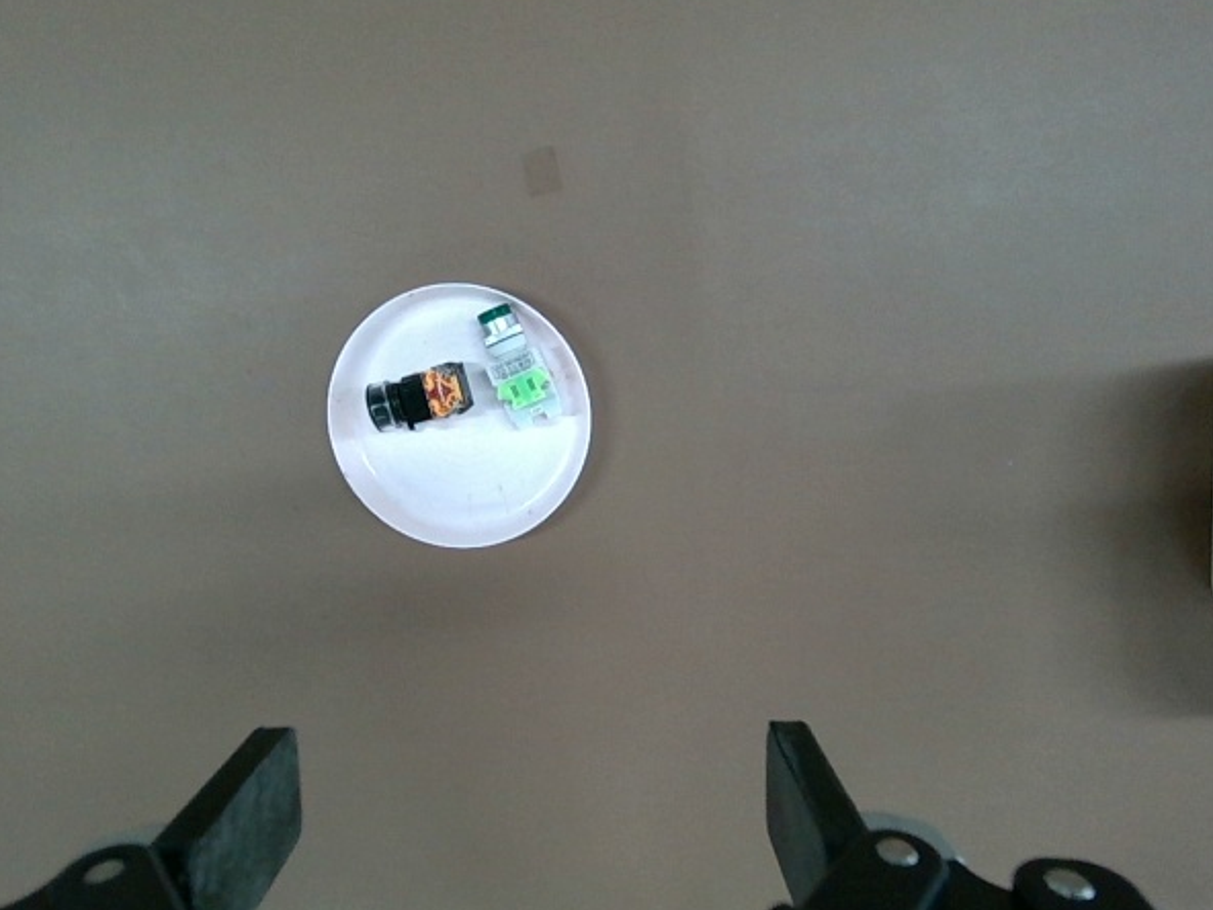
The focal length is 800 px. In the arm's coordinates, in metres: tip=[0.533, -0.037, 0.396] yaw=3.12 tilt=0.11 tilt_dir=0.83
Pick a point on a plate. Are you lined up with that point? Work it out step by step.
Plate: pixel (462, 482)
Spot straight below the gripper: (617, 430)
Error right in the picture ~ -0.112 m
Error up in the picture ~ -0.036 m
Picture right, in the arm's axes = (cos(yaw), sin(yaw)) = (cos(3.12), sin(3.12)) = (-1.000, 0.022)
Picture up, in the arm's axes = (-sin(yaw), cos(yaw)) = (-0.022, -1.000)
Move = error right * picture right + error up * picture up = -0.112 * (-1.000, 0.022) + (-0.036) * (-0.022, -1.000) = (0.113, 0.034) m
Goal = tip + move = (0.533, -0.037) + (0.113, 0.034) = (0.646, -0.003) m
Length of the move = sqrt(0.113**2 + 0.034**2) = 0.118 m
Lined up (within 0.02 m)? 0.118 >= 0.02, so no
